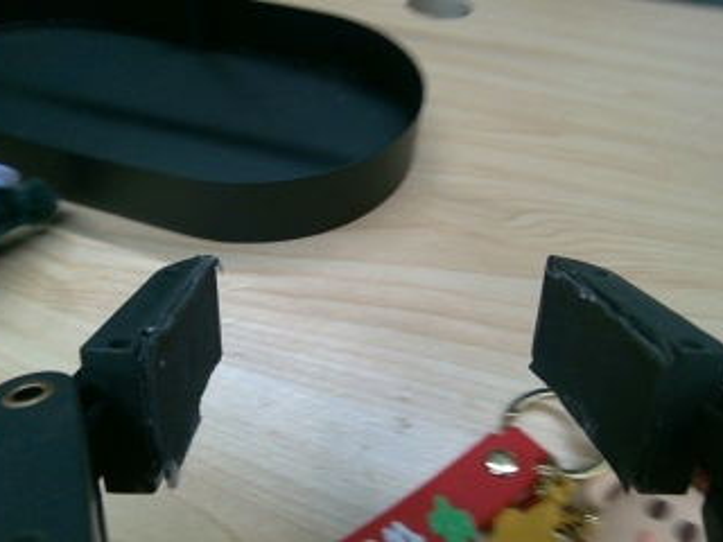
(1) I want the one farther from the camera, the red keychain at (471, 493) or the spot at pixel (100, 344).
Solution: The red keychain at (471, 493).
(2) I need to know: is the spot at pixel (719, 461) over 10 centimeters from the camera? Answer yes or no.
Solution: No.
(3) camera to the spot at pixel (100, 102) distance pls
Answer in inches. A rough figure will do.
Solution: About 10 inches.
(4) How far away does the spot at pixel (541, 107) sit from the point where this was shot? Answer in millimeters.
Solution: About 276 millimeters.
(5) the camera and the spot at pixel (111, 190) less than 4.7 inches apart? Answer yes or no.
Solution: No.
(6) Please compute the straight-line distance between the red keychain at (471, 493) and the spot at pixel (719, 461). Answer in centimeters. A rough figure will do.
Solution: About 7 centimeters.
